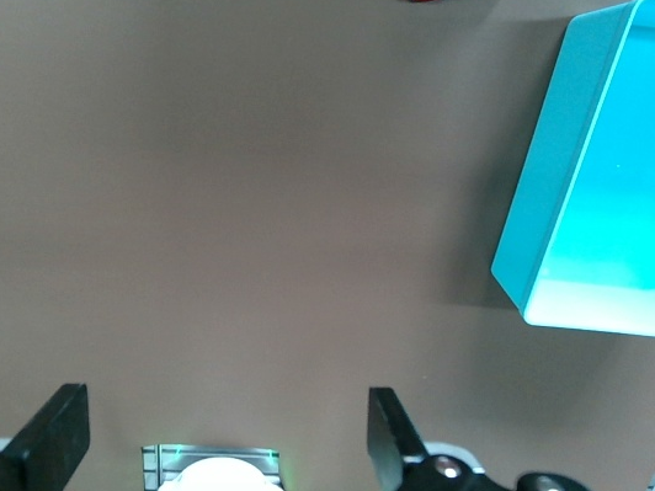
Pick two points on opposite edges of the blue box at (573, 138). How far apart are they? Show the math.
Actual size ≈ 32.0 cm
Edge pixels: (573, 20), (573, 327)
Apparent size = 327 - 20 = 307 px
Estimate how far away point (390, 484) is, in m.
0.119
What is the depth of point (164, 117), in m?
0.519
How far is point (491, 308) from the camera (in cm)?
61.0
